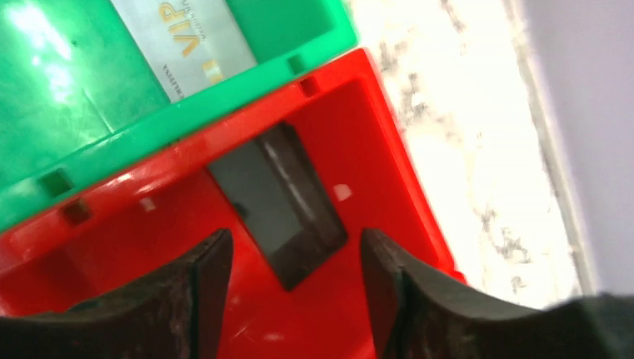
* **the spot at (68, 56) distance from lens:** 166 mm
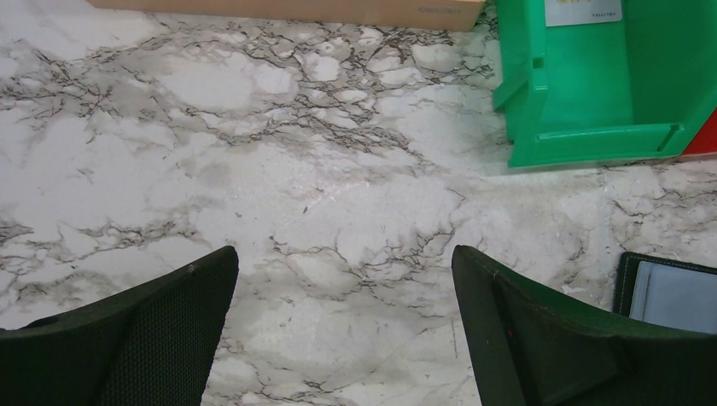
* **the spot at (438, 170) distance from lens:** 297 mm
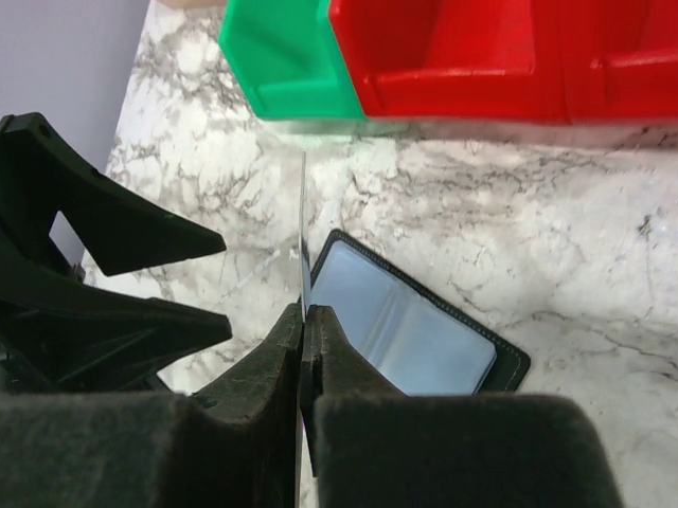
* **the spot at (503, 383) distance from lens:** 225 mm
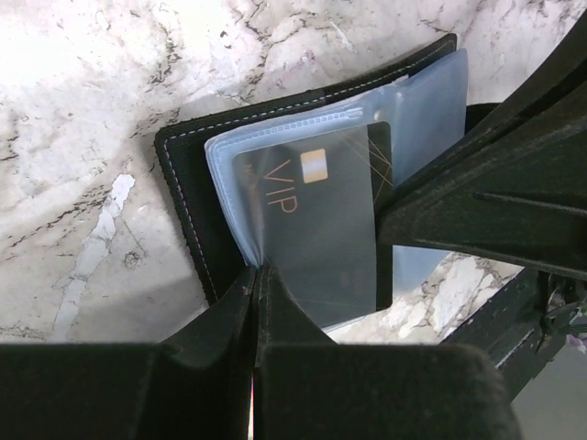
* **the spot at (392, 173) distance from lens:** 147 mm
